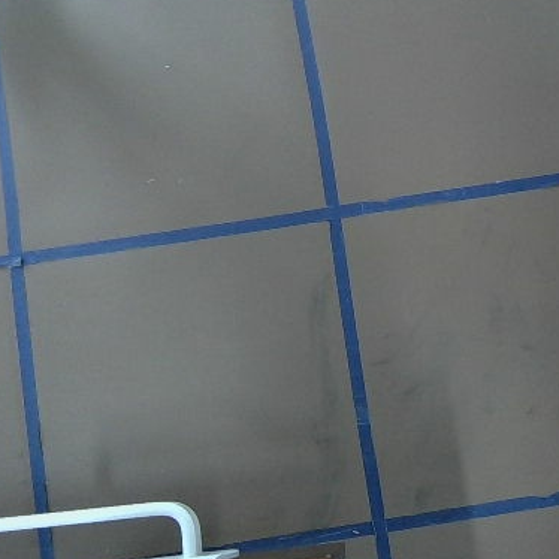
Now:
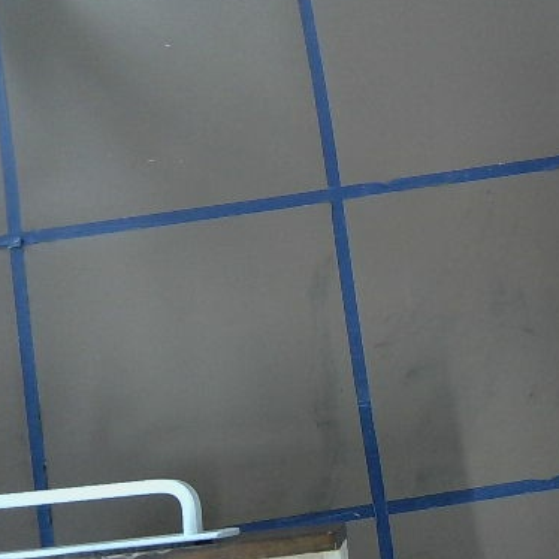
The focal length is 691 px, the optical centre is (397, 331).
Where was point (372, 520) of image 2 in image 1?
[372, 538]
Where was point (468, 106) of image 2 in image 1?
[465, 125]
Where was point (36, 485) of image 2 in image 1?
[37, 507]
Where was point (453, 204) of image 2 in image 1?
[451, 221]
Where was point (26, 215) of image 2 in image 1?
[26, 235]
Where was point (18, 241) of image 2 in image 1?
[19, 261]
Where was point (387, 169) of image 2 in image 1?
[386, 188]
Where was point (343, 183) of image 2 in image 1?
[341, 201]
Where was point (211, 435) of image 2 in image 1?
[211, 453]
